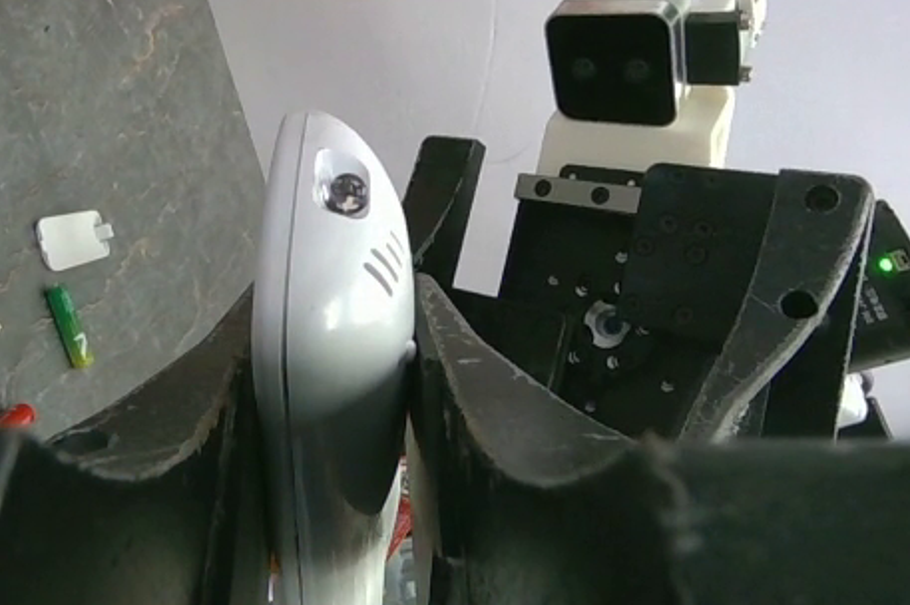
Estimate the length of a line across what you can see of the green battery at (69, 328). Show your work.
True size ≈ 4.3 cm
Opposite edges: (54, 288), (85, 368)
Size in the image = √((85 − 54)² + (368 − 288)²) = 86 px
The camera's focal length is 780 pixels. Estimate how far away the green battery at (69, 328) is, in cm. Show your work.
Distance from the camera = focal length × true size ÷ size in the image = 780 × 4.3 ÷ 86 = 39.0 cm
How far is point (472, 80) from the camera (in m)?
0.791
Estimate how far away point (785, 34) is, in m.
0.747
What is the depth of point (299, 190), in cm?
9.6
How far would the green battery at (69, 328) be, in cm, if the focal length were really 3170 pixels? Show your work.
Distance from the camera = focal length × true size ÷ size in the image = 3170 × 4.3 ÷ 86 = 158.5 cm
